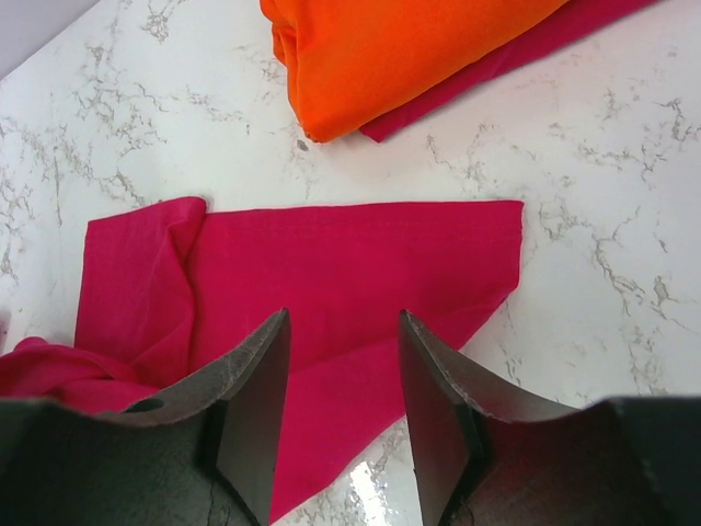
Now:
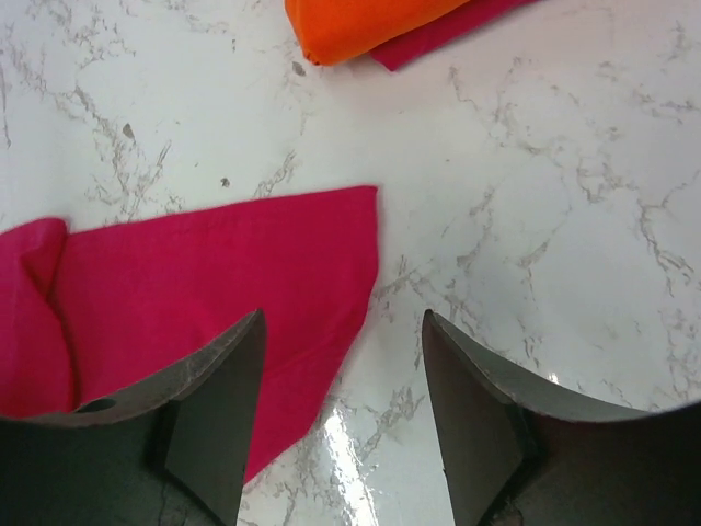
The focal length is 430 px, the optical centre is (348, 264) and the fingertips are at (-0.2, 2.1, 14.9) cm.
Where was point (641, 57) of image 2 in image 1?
[582, 118]
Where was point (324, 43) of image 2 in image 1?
[321, 125]
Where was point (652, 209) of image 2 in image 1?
[604, 242]
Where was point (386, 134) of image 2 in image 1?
[377, 194]
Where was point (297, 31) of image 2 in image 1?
[298, 116]
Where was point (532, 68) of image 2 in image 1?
[495, 132]
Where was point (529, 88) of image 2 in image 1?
[494, 148]
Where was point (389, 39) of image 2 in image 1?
[375, 118]
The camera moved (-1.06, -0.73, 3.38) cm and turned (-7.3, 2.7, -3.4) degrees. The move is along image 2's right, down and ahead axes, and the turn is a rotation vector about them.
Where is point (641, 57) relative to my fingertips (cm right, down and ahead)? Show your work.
In image 1: (582, 118)
Lens distortion: small
Without the rotation = (582, 118) rotated by (7.3, -2.7, 3.4) degrees = (577, 73)
Shift in x = 577 - 641 = -64 px
Pixels from centre = 577 - 348 = 229 px
Depth = (focal length · move right - pixels from centre · move ahead) / shift = (430 · (-1.06) - 229 · 3.38) / (-64) = (-455.8 - 774.02) / (-64) = -1229.82 / (-64) = 19.2 cm
Right of the camera ≈ 13.3 cm
Down from the camera ≈ -9.4 cm
From the fingertips = (right, down, depth) - fingertips = (13.3, -9.4, 19.2) - (-0.2, 2.1, 14.9) = (13.5, -11.5, 4.3) cm
Between the fingers? no
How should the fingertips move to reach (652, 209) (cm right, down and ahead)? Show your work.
In image 1: (604, 242)
Lens distortion: small
Without the rotation = (604, 242) rotated by (7.3, -2.7, 3.4) degrees = (583, 202)
Shift in x = 583 - 652 = -69 px
Pixels from centre = 583 - 348 = 235 px
Depth = (focal length · move right - pixels from centre · move ahead) / shift = (430 · (-1.06) - 235 · 3.38) / (-69) = (-455.8 - 794.3) / (-69) = -1250.1 / (-69) = 18.1 cm
Right of the camera ≈ 13.0 cm
Down from the camera ≈ -2.3 cm
From the fingertips = (right, down, depth) - fingertips = (13.0, -2.3, 18.1) - (-0.2, 2.1, 14.9) = (13.2, -4.4, 3.2) cm
Between the fingers? no
